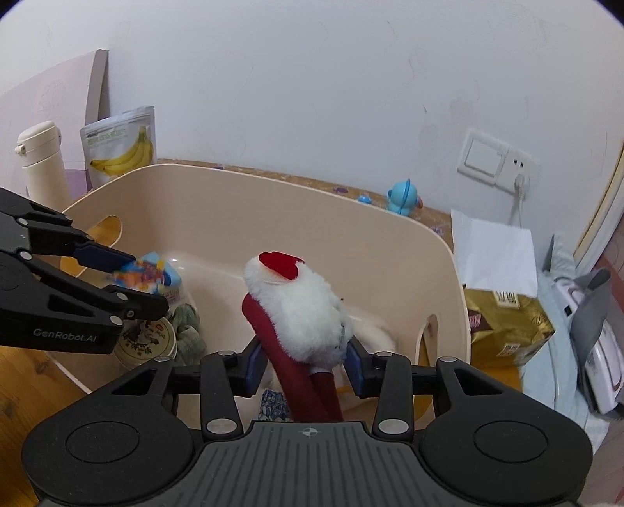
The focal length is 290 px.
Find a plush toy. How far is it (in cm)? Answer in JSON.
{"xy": [302, 324], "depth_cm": 11.0}
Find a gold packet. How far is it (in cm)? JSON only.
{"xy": [510, 324], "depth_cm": 21.9}
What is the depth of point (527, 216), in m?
0.482
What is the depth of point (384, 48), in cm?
36.1
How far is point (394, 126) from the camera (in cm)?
44.8
